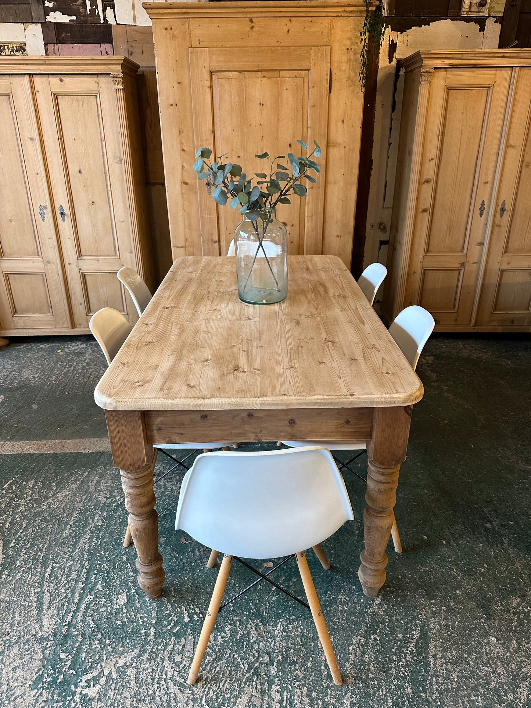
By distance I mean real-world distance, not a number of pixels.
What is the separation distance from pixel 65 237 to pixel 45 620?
2638mm

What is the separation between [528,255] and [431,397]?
4.76ft

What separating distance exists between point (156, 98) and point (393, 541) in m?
3.34

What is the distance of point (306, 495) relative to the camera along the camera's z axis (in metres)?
1.15

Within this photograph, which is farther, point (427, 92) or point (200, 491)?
point (427, 92)

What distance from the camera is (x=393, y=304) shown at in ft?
12.4

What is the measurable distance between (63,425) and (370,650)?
6.40ft

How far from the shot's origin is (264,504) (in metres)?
1.14

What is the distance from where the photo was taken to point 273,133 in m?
3.06

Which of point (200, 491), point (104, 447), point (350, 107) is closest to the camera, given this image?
point (200, 491)

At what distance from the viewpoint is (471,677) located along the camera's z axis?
1439 millimetres

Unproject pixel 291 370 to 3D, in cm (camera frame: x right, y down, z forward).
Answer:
(8, 5, 150)

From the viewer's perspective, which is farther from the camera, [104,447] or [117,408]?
[104,447]

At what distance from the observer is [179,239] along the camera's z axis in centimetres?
330

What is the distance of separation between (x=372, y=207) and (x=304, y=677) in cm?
330

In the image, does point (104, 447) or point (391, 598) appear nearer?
point (391, 598)

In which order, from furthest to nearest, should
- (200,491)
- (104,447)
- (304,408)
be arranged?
(104,447)
(304,408)
(200,491)

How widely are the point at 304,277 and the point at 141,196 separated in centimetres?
176

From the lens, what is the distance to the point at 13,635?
1.57m

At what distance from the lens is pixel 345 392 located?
136cm

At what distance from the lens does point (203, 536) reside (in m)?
1.25

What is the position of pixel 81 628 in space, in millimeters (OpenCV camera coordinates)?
(-603, 900, 1592)

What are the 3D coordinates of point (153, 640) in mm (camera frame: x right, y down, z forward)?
(-359, 918, 1550)
